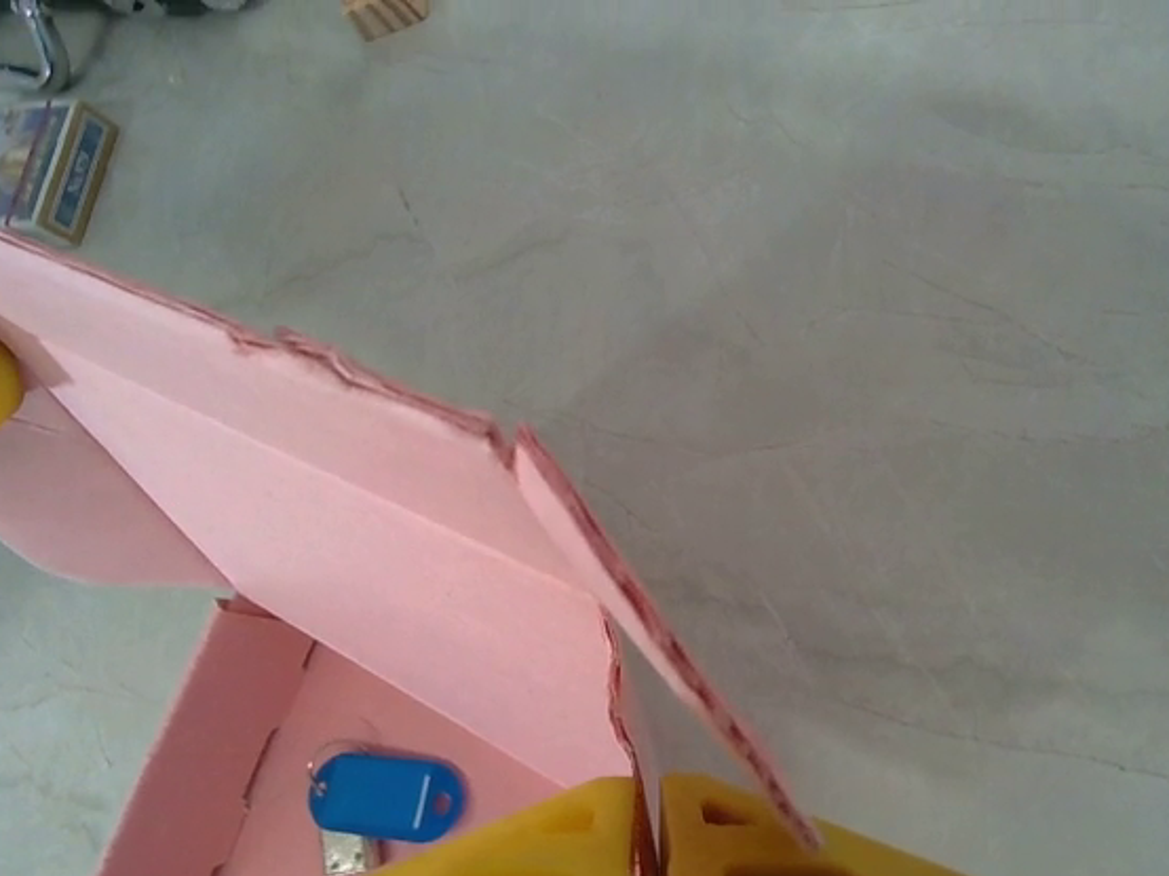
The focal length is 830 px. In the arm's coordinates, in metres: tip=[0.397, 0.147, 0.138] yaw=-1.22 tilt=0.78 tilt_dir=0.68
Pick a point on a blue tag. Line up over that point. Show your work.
Blue tag: pixel (382, 796)
Where the gripper would land: (799, 775)
Error right in the image ≈ -0.119 m
Error up in the image ≈ -0.007 m
Image right, in the arm's axes = (cos(yaw), sin(yaw)) = (cos(-1.22), sin(-1.22)) = (0.344, -0.939)
Image up, in the arm's axes = (-sin(yaw), cos(yaw)) = (0.939, 0.344)
Move = error right * image right + error up * image up = -0.119 * (0.344, -0.939) + (-0.007) * (0.939, 0.344) = (-0.048, 0.109) m
Goal = tip + move = (0.397, 0.147) + (-0.048, 0.109) = (0.349, 0.256) m
Length of the move = sqrt((-0.048)^2 + 0.109^2) = 0.119 m
Lined up before moving (within 0.02 m)? 0.119 >= 0.02, so no
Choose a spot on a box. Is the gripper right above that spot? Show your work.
Box: pixel (41, 153)
Where the gripper would land: (799, 775)
Error right in the image ≈ -0.301 m
Error up in the image ≈ 0.252 m
Image right, in the arm's axes = (cos(yaw), sin(yaw)) = (cos(-1.22), sin(-1.22)) = (0.344, -0.939)
Image up, in the arm's axes = (-sin(yaw), cos(yaw)) = (0.939, 0.344)
Move = error right * image right + error up * image up = -0.301 * (0.344, -0.939) + 0.252 * (0.939, 0.344) = (0.133, 0.369) m
Goal = tip + move = (0.397, 0.147) + (0.133, 0.369) = (0.530, 0.516) m
Length of the move = sqrt(0.133^2 + 0.369^2) = 0.392 m
Lined up (within 0.02 m)? 0.392 >= 0.02, so no
